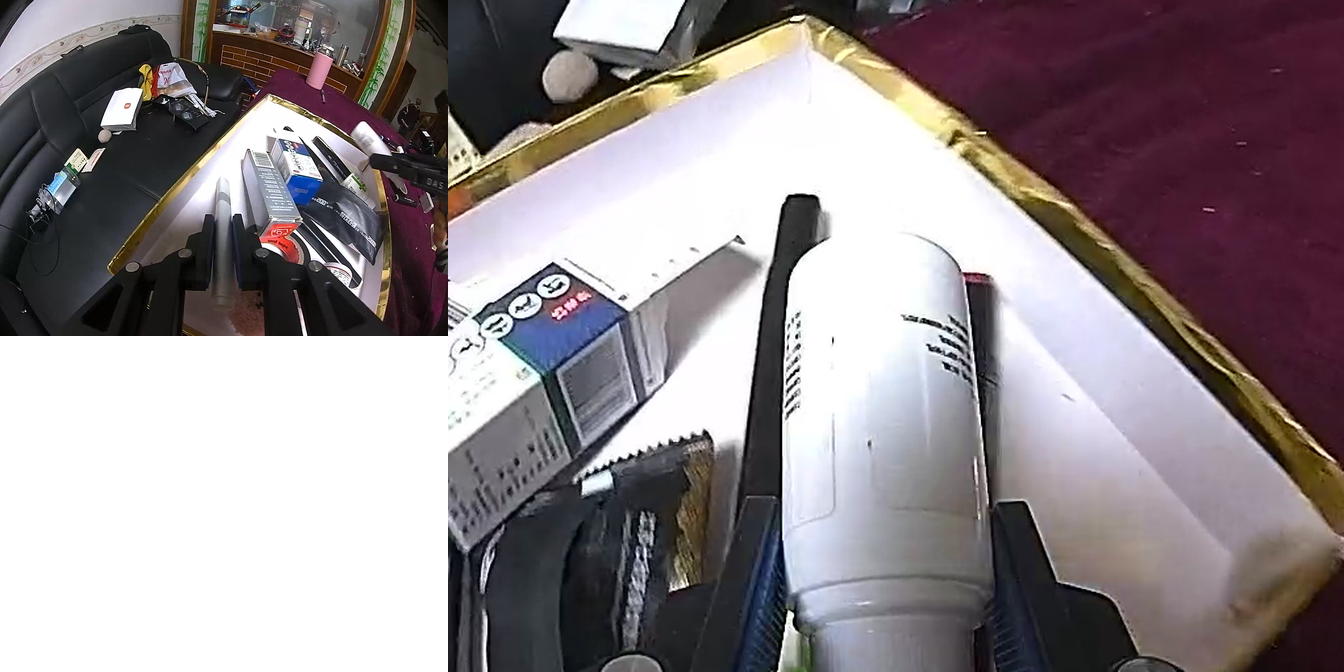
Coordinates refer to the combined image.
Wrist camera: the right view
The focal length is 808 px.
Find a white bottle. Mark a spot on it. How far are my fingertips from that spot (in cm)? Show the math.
Where the fingertips would meet: at (885, 534), depth ≈ 12.9 cm
White bottle: at (889, 428), depth ≈ 10.8 cm
Forward = object depth - fingertip depth = 10.8 - 12.9 = -2.1 cm
Right of the fingertips ≈ 0.0 cm
Down from the fingertips ≈ -2.1 cm
Straight-line distance = √(forward² + right² + down²) = √((-2.1)² + 0.0² + (-2.1)²) = 3.0 cm
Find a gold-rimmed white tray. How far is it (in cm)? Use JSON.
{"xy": [1166, 310], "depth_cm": 18.2}
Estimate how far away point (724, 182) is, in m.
0.255
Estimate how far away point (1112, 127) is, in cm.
28.0
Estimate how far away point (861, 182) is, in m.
0.251
